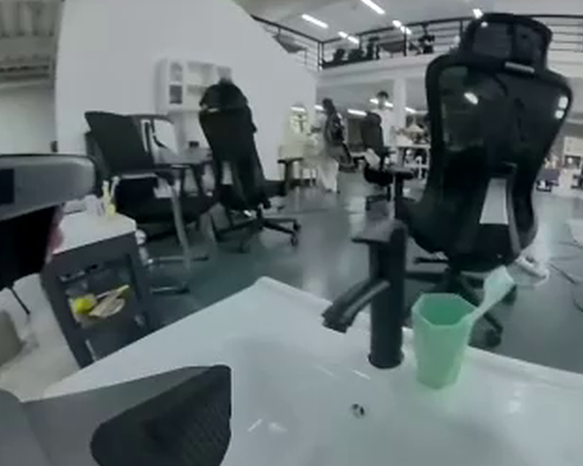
nearer the camera? the spot at 384,156 or the spot at 536,250
Reply in plain English.

Looks like the spot at 536,250.

At which pixel can you see the white sink, and how far away, in millimeters?

264,371, 362 millimetres

Quick one: depth of the green cup? Reply in plain English.

That's 242 millimetres.

whether the black faucet is farther from the viewer than the spot at 226,284

Nope.

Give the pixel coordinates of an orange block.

I don't see the orange block anywhere in the frame.

What distance separates the spot at 326,256 from the camera? Reply in plain English.

Its depth is about 2085 millimetres.

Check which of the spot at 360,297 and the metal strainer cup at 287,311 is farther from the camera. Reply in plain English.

I don't see a metal strainer cup.

